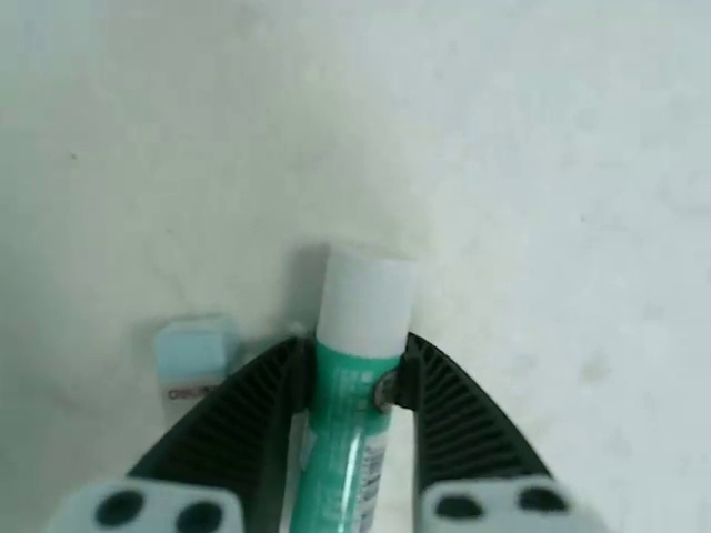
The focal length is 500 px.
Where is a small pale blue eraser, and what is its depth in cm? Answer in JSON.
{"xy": [193, 347], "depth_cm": 13.2}
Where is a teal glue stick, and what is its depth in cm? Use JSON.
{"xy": [369, 289], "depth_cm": 11.7}
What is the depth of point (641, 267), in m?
0.143
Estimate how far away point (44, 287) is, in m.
0.136
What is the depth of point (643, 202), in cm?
14.0
